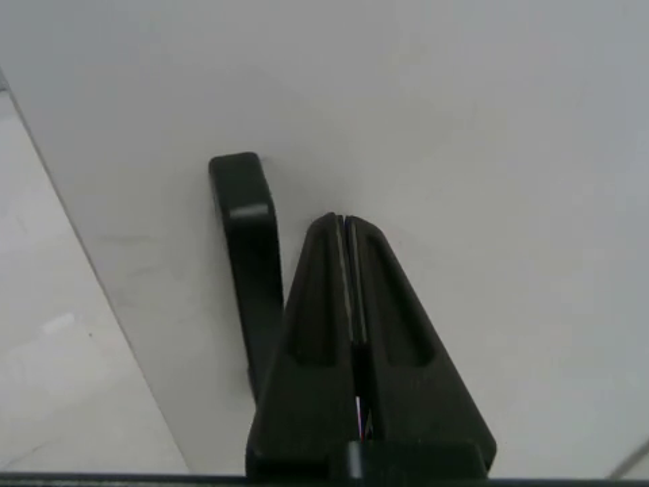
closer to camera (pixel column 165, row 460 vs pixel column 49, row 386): pixel column 165, row 460
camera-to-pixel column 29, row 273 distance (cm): 104
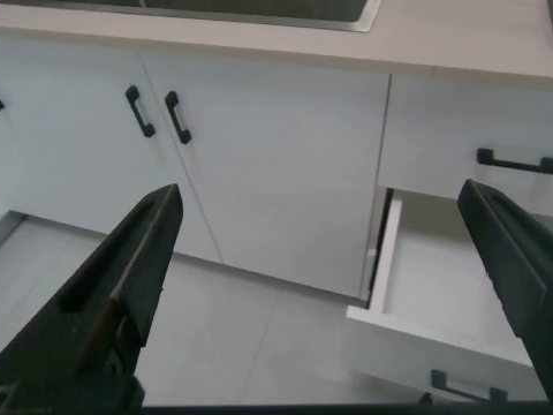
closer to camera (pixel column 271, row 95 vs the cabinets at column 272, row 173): pixel column 271, row 95
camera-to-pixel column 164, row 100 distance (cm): 65
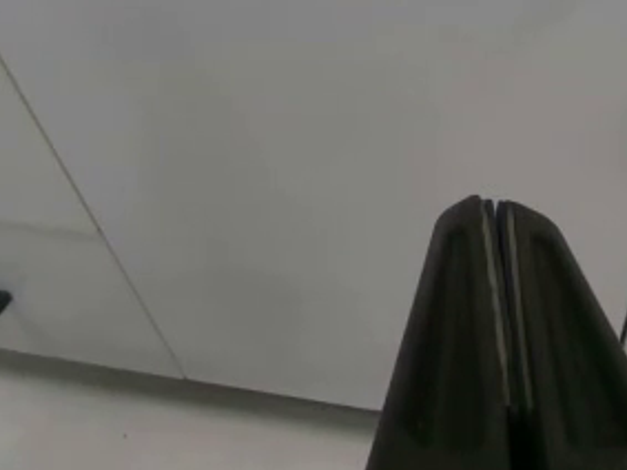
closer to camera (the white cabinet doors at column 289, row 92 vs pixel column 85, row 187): white cabinet doors at column 289, row 92
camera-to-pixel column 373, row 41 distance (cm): 37
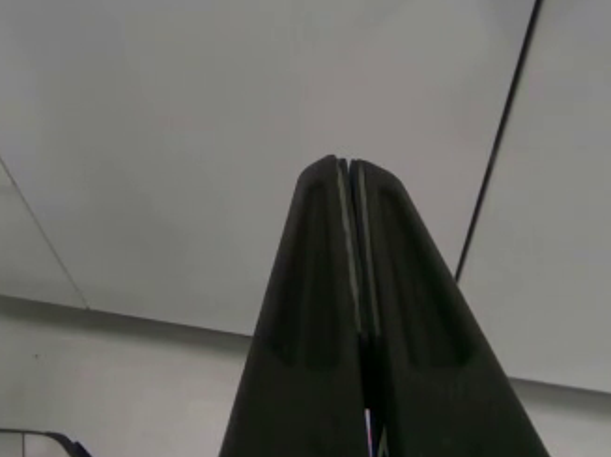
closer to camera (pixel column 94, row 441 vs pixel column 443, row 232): pixel column 443, row 232
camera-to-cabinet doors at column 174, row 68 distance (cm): 39
